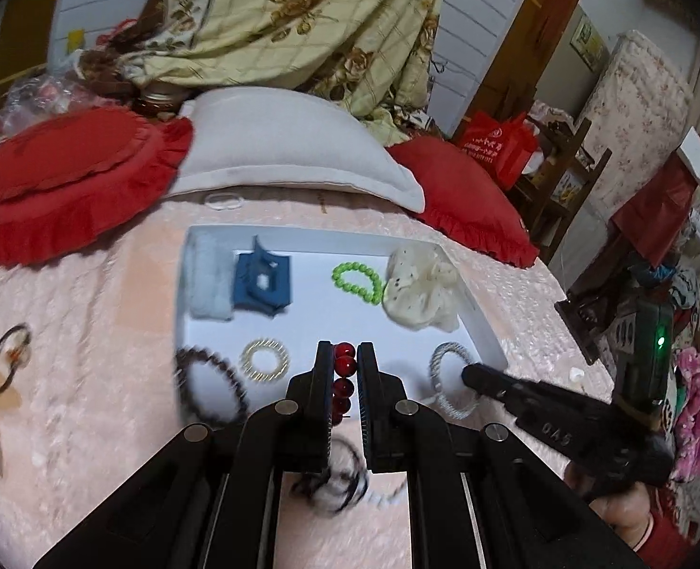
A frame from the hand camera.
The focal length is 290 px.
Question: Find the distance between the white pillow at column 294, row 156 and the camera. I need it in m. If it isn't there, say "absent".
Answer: 0.362

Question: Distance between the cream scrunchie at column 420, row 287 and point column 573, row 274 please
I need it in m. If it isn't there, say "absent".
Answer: 1.683

